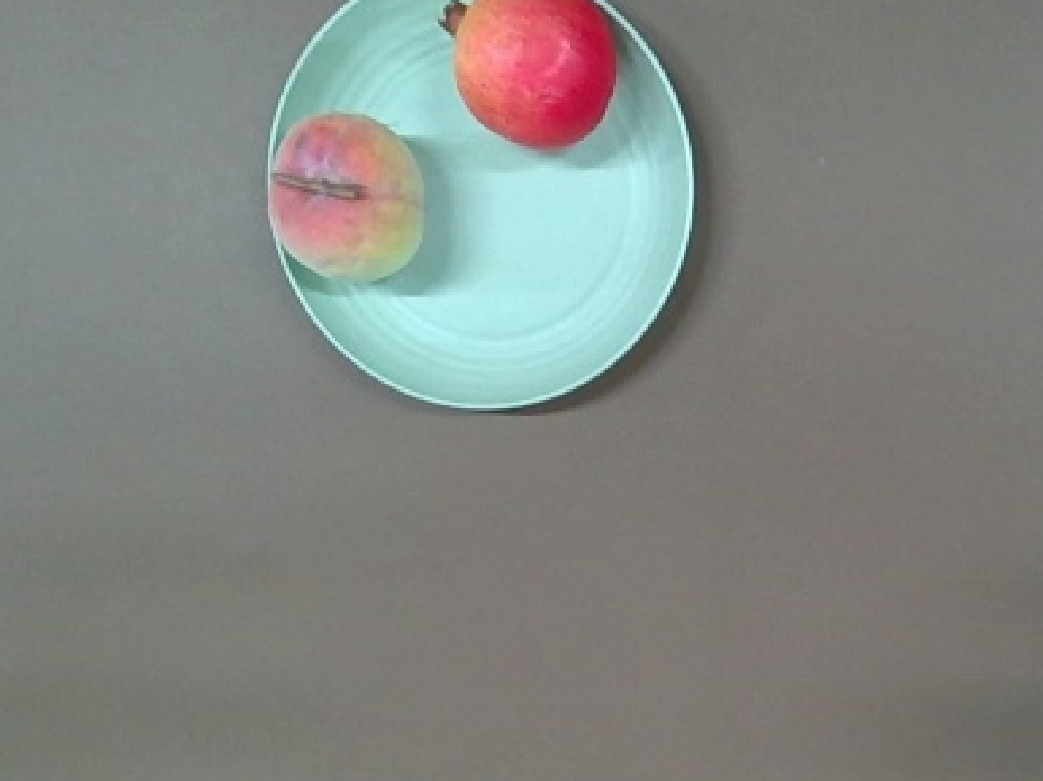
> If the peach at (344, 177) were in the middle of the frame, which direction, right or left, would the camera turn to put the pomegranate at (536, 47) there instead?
right
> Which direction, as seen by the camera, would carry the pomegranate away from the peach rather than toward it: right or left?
right
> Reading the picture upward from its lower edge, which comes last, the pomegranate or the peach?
the pomegranate
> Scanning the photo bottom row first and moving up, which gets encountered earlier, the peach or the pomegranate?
the peach
